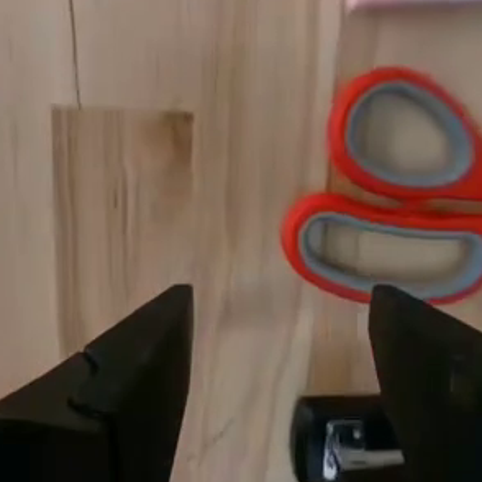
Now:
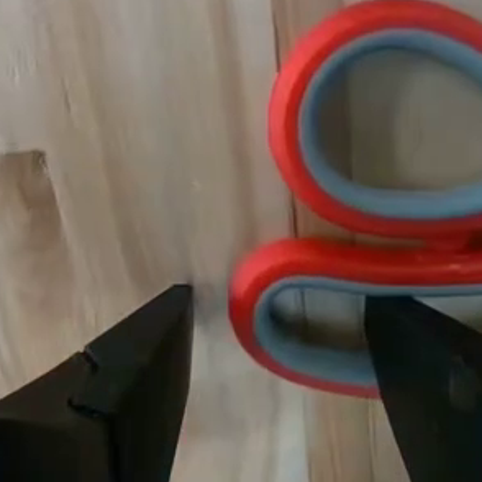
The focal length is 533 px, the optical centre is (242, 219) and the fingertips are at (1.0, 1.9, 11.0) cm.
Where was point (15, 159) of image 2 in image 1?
[175, 116]
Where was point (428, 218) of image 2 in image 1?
[405, 186]
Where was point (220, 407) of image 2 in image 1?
[260, 302]
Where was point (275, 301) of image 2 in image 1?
[310, 229]
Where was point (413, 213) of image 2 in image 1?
[399, 180]
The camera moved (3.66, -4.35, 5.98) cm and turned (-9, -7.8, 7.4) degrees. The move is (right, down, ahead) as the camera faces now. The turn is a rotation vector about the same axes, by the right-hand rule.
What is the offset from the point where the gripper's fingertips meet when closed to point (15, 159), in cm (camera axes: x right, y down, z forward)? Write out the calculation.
In image 1: (175, 116)
Lens distortion: small
With the camera's turn undone = (175, 116) rotated by (9, 7.8, -7.4) degrees = (228, 33)
Disparity in x = 228 − 15 = 213 px
Pixels from centre = 228 − 242 = -14 px
Depth = (focal length × move right − pixels from centre × move ahead) / disparity = (533 × 3.66 − (-14) × 5.98) / 213 = (1950.78 − (-83.72)) / 213 = 2034.5 / 213 = 9.6 cm
Right of the camera = (x − centre x) × depth / focal length = (15 − 242) × 9.6 / 533 = -4.1 cm
Down from the camera = (y − centre y) × depth / focal length = (159 − 219) × 9.6 / 533 = -1.1 cm
From the fingertips = (right, down, depth) − fingertips = (-4.1, -1.1, 9.6) − (1.0, 1.9, 11.0) = (-5.1, -3.0, -1.4) cm
Would closing now pinch that exact spot? no
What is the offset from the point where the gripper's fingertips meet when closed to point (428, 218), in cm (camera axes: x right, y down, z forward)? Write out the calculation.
In image 1: (405, 186)
Lens distortion: small
With the camera's turn undone = (405, 186) rotated by (9, 7.8, -7.4) degrees = (482, 69)
Disparity in y = 69 − 218 = -149 px
Pixels from centre = 69 − 219 = -150 px
Depth = (focal length × move down − pixels from centre × move ahead) / disparity = (533 × (-4.35) − (-150) × 5.98) / (-149) = (-2318.55 − (-897)) / (-149) = -1421.55 / (-149) = 9.5 cm
Right of the camera = (x − centre x) × depth / focal length = (428 − 242) × 9.5 / 533 = 3.3 cm
Down from the camera = (y − centre y) × depth / focal length = (218 − 219) × 9.5 / 533 = 0.0 cm
From the fingertips = (right, down, depth) − fingertips = (3.3, 0.0, 9.5) − (1.0, 1.9, 11.0) = (2.3, -1.9, -1.5) cm
Would closing now pinch that exact spot? no
